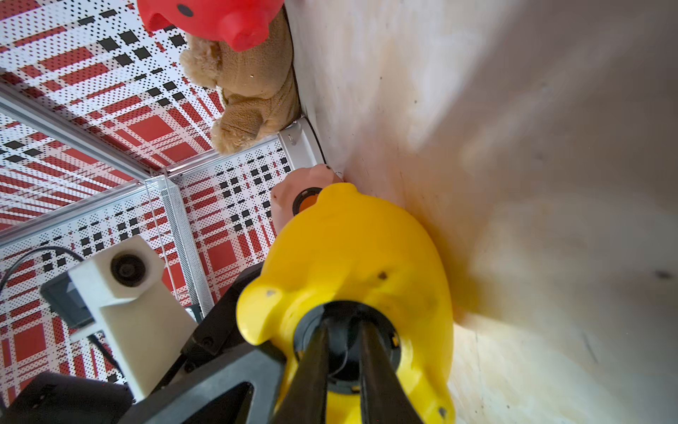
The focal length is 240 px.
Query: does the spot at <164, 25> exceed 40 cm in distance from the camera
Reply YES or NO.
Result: NO
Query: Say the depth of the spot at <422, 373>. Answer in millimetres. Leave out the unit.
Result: 99
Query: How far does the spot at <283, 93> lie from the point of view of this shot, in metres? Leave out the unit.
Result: 0.339
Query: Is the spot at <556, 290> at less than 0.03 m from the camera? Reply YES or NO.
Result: NO
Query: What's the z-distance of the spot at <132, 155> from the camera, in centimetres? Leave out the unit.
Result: 63.8
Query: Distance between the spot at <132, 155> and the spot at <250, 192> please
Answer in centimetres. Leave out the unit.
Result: 31.4
